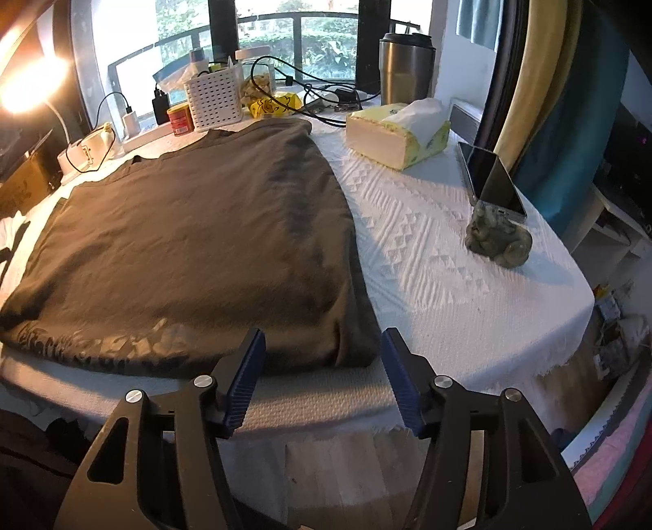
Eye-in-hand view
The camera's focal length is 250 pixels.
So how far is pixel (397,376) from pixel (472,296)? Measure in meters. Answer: It comes to 0.114 m.
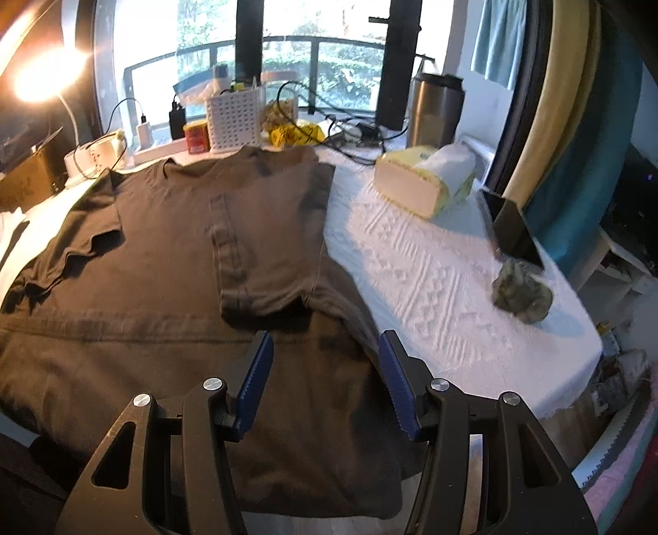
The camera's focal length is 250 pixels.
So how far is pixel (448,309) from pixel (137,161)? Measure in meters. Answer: It comes to 0.597 m.
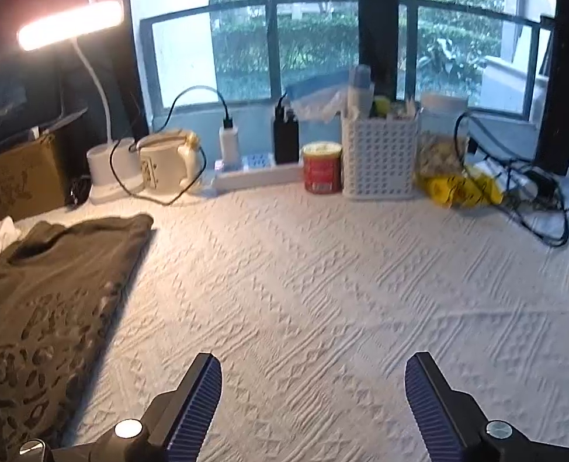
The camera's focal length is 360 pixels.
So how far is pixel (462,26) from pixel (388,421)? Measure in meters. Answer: It comes to 2.203 m.
